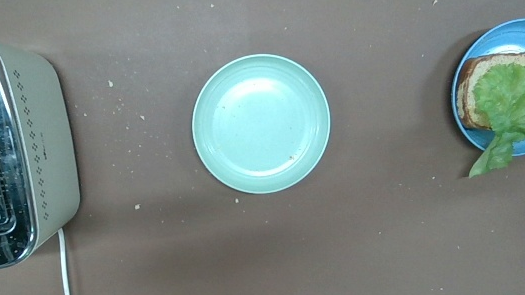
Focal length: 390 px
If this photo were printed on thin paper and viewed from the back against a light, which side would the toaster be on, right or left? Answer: right
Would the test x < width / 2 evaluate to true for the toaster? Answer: yes
